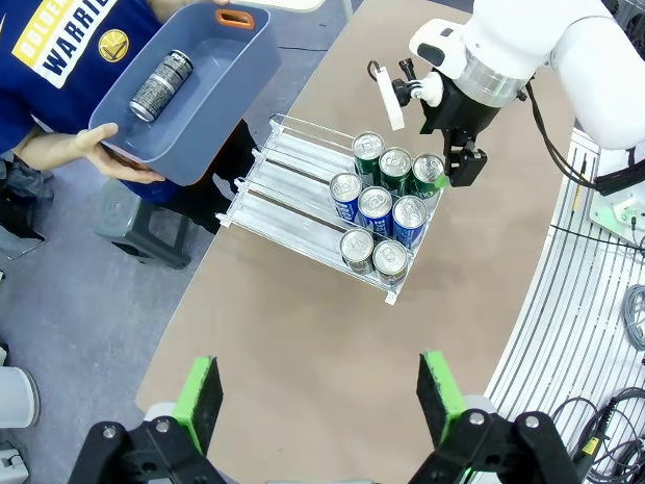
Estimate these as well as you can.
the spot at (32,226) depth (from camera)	199.7cm.
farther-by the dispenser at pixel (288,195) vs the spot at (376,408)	12.9cm.
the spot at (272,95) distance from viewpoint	194.5cm.
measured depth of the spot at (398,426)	59.0cm.
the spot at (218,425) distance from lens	64.4cm.
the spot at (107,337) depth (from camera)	168.8cm.
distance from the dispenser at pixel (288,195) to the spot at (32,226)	227.2cm.
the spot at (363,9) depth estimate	84.5cm.
